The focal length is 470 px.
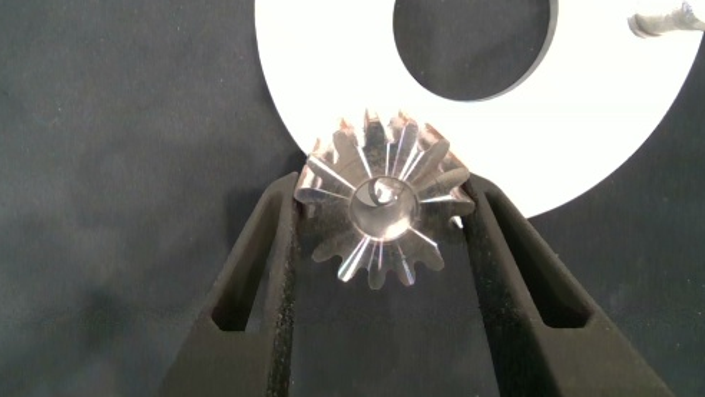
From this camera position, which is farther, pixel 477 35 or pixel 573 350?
pixel 477 35

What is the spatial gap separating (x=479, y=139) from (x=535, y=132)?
18mm

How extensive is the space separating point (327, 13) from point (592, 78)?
0.285 feet

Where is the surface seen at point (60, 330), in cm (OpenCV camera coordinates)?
(-12.8, 5.8, 19.6)

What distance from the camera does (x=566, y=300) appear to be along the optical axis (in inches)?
3.28

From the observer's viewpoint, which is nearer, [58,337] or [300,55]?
[300,55]

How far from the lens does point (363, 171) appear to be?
0.346 ft

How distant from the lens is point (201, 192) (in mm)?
175

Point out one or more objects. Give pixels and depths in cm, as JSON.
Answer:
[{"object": "planetary gears", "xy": [380, 209], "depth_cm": 10.7}, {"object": "carrier pins", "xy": [681, 12], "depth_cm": 12.1}]

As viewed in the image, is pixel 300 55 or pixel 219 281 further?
pixel 300 55

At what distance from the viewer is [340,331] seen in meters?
0.189

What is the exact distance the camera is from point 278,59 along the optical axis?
6.05 inches

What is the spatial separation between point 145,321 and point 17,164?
0.263 ft

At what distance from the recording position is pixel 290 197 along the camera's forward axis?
10.8 centimetres

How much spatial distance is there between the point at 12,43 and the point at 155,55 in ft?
0.175

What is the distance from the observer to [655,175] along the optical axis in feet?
0.540

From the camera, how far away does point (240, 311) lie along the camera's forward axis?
0.085m

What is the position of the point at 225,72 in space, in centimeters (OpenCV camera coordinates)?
(-4.4, -4.4, 16.2)
